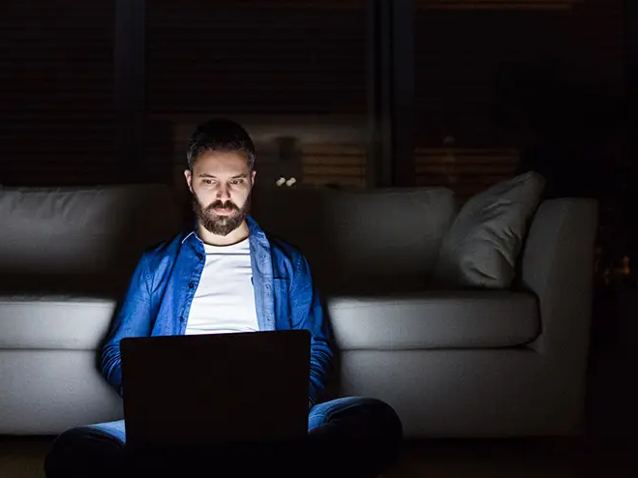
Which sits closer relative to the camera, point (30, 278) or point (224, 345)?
point (224, 345)

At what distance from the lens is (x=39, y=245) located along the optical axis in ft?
8.93

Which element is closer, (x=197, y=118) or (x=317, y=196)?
(x=317, y=196)

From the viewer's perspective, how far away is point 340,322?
224cm

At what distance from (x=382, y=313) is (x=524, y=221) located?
57 centimetres

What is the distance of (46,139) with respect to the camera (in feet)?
14.5

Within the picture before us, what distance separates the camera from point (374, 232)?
2888 mm

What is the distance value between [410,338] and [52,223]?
4.27ft

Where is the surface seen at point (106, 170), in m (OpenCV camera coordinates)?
(-1.16, -0.37, 4.39)

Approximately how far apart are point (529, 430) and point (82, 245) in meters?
1.52

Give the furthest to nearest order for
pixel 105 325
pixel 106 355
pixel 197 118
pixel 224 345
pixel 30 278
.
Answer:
1. pixel 197 118
2. pixel 30 278
3. pixel 105 325
4. pixel 106 355
5. pixel 224 345

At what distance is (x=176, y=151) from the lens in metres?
4.37

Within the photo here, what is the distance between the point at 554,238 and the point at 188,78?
264 cm

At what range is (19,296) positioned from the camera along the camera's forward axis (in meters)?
2.18

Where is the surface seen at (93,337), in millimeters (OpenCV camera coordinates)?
(-603, 263, 2148)

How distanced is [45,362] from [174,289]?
0.62m

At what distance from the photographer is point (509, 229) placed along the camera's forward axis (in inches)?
98.2

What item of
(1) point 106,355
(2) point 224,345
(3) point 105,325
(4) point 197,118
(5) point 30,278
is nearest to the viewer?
(2) point 224,345

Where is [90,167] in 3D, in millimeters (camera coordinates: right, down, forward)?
(-1248, -392, 4415)

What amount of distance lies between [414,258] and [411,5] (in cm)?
207

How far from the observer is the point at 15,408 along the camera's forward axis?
2124 millimetres

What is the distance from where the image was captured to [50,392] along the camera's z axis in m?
2.14

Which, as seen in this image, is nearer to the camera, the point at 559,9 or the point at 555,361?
the point at 555,361
